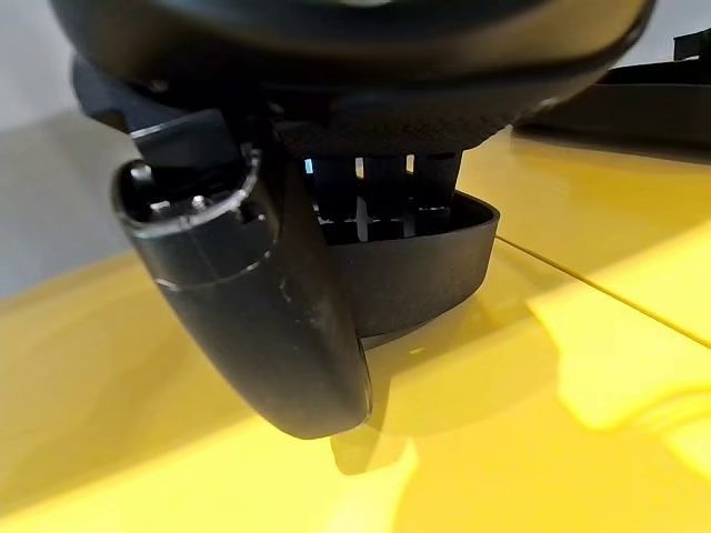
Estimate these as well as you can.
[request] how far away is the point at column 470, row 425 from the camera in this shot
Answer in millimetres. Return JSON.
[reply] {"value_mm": 103}
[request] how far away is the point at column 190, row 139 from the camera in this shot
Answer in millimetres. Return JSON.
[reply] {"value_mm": 49}
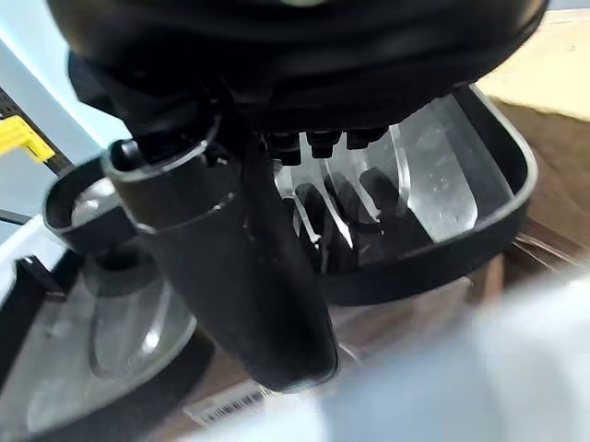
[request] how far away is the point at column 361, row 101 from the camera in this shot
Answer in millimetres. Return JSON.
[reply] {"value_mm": 59}
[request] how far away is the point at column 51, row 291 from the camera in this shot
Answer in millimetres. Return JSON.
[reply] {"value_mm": 214}
